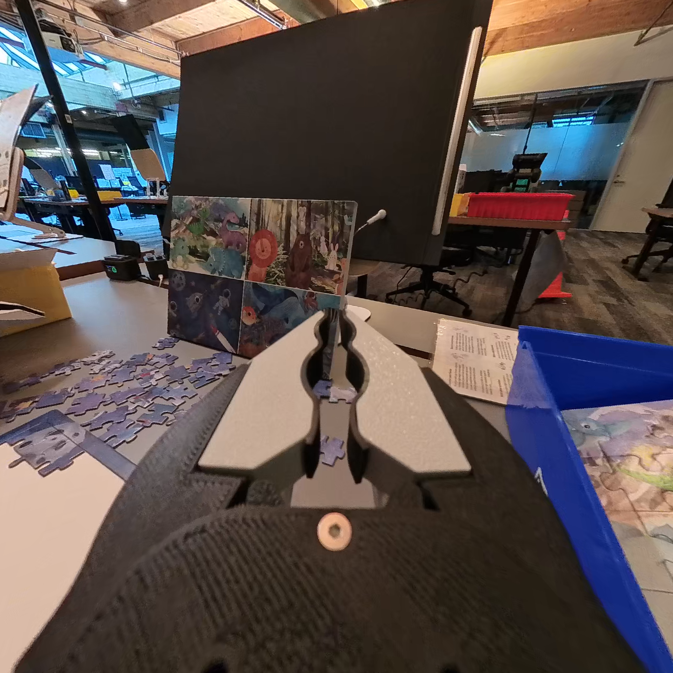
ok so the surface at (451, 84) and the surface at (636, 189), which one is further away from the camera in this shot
The surface at (636, 189).

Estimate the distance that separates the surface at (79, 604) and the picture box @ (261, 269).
37.5 cm.

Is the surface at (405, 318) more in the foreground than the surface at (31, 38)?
Yes.

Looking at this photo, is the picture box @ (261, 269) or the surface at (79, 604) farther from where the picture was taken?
The picture box @ (261, 269).

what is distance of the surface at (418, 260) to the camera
33.9 cm.

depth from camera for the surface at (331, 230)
34.2 cm.

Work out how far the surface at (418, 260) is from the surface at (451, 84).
18.9 cm.

